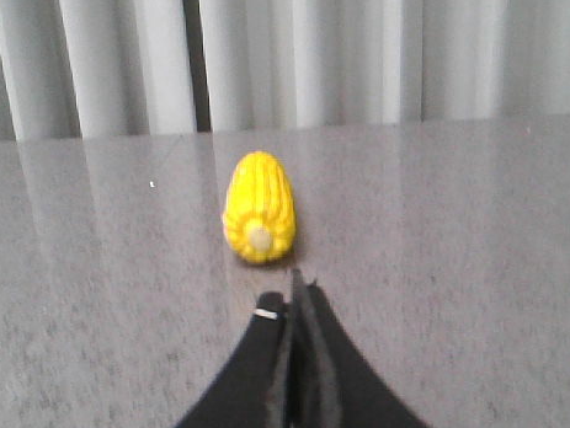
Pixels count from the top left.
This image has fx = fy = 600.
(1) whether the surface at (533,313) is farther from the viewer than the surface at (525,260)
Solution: No
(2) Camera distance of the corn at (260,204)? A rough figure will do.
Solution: 41 centimeters
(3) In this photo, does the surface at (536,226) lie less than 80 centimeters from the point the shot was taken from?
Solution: Yes
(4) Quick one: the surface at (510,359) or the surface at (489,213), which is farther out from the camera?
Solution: The surface at (489,213)
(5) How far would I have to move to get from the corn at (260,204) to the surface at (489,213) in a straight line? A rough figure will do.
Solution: 19 centimeters
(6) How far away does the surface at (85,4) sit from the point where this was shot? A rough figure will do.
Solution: 74 centimeters
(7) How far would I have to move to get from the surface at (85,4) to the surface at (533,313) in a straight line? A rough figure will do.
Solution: 63 centimeters
